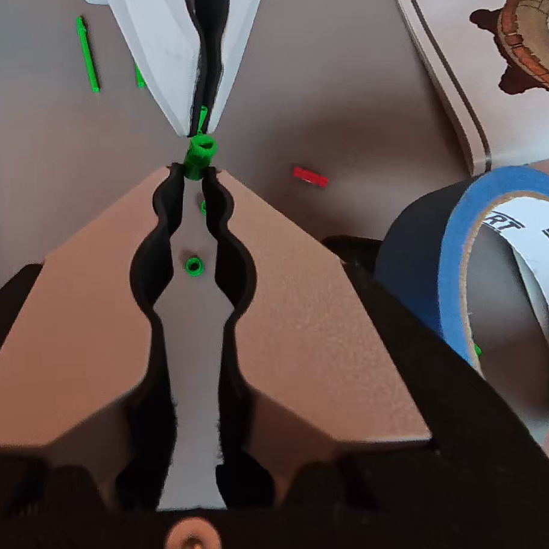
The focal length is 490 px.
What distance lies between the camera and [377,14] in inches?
9.23

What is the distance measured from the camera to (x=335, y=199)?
215 millimetres

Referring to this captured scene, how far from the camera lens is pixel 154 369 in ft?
0.248

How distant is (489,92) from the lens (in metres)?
0.217

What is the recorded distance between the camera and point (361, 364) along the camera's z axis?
8.0 cm

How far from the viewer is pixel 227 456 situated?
0.194 meters

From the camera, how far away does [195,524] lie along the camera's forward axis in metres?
0.056

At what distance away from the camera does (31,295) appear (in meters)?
0.083
